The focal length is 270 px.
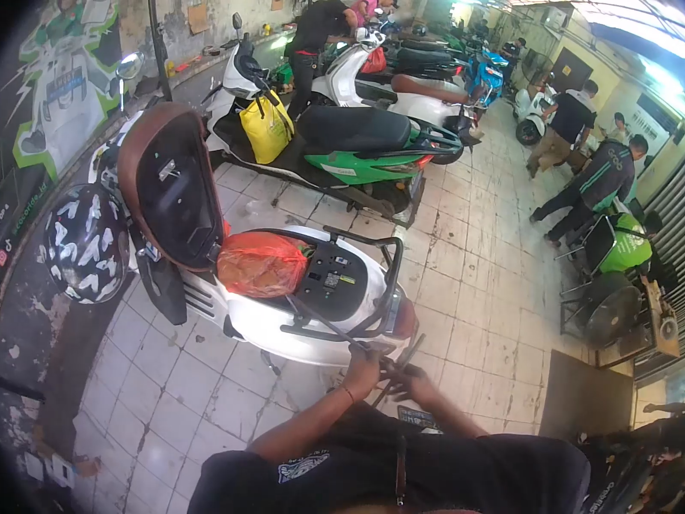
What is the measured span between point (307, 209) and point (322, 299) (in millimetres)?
1254

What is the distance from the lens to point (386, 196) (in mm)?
1689

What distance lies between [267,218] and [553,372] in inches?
93.92

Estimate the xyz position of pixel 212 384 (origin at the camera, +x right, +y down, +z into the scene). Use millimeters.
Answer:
(-743, 717, 1235)

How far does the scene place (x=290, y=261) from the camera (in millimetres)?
838

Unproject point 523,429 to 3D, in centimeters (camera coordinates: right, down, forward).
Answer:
(125.3, 123.4, 122.7)

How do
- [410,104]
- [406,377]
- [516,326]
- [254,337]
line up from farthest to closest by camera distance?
[410,104] > [516,326] > [254,337] > [406,377]

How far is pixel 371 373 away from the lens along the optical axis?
45.4cm

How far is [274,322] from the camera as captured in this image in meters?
0.85

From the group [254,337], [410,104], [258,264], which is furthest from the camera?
[410,104]

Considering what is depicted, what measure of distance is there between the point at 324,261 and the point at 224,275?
12.98 inches

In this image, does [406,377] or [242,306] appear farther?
[242,306]

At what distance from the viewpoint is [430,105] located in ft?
6.57

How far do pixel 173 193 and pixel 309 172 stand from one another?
42.70 inches

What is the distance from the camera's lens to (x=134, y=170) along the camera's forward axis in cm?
42.7

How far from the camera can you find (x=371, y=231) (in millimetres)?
1888

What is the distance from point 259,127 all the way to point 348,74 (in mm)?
1034

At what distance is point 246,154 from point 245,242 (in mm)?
1098

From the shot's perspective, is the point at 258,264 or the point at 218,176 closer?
the point at 258,264

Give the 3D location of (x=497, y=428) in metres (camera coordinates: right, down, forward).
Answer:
(1.022, 1.165, 1.270)

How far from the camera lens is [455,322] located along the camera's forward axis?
162.1cm

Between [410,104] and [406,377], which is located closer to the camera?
[406,377]

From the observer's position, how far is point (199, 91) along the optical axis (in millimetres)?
2046
